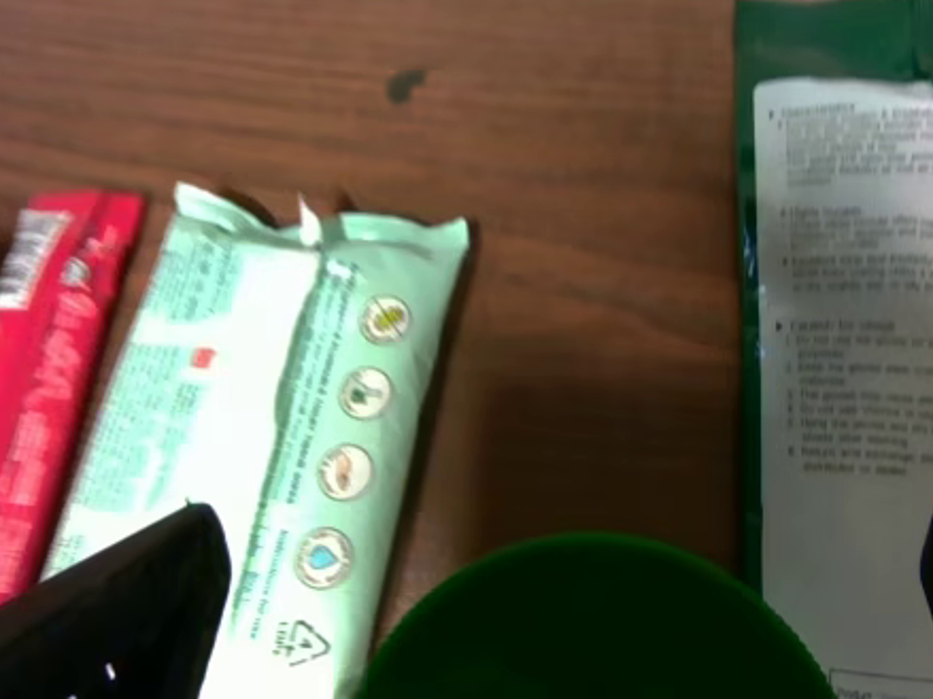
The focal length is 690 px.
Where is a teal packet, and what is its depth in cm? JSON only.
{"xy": [270, 377], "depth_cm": 16.2}
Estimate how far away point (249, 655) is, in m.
0.145
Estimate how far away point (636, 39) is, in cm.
22.4
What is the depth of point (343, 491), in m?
0.155
